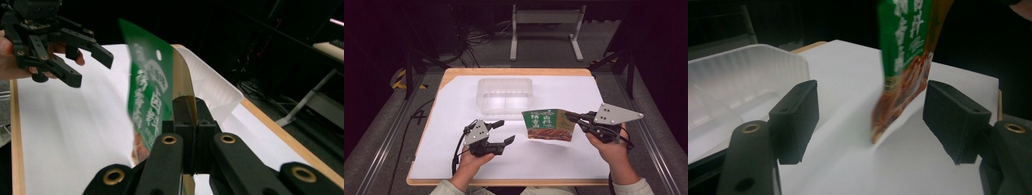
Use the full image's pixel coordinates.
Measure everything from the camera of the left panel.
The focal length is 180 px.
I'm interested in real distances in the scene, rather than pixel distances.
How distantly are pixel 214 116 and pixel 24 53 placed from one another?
30.6 cm

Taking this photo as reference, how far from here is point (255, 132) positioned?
439 millimetres

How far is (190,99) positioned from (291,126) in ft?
6.17

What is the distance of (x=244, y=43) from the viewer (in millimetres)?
1625

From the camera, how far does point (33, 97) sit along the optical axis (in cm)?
35.9

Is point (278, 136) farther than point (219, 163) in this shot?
Yes

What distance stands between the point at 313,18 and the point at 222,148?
74.04 inches

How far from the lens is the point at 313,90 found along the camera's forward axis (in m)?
1.40

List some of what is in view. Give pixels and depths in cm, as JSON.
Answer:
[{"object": "pouch", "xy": [148, 93], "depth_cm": 16.6}]

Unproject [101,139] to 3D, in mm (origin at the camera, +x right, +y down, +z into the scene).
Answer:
(-131, 77, 327)

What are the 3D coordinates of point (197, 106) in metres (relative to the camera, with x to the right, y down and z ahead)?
(0.014, 0.005, 0.096)

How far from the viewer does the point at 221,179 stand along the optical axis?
0.07m

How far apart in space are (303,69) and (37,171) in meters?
2.14

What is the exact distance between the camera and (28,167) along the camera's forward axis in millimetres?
264

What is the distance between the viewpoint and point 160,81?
0.14 metres

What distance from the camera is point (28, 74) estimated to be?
0.945ft

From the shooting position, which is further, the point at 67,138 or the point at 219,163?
the point at 67,138

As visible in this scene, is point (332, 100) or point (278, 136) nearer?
point (278, 136)
